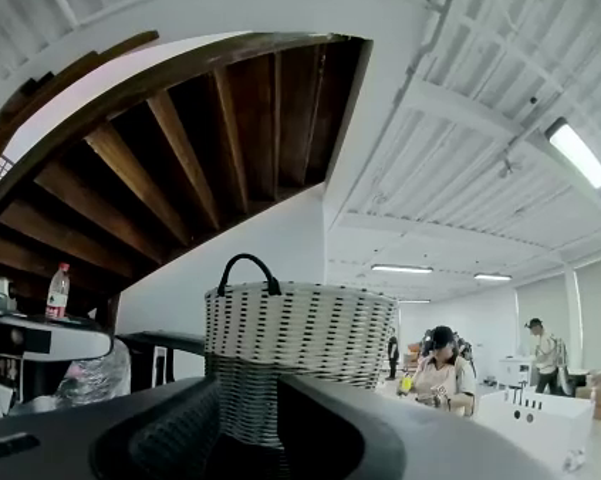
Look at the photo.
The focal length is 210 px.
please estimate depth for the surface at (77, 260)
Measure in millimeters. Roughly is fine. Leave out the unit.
1002

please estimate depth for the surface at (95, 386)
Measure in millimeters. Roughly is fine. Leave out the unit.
320

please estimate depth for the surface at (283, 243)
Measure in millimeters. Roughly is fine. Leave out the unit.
1842

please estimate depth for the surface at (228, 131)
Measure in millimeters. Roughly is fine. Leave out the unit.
1020

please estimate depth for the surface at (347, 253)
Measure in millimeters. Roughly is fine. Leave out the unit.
3836

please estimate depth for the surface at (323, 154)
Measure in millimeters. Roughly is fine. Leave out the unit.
1862

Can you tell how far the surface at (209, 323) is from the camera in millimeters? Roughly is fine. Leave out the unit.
401

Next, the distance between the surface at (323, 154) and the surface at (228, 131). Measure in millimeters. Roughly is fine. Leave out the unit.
1024

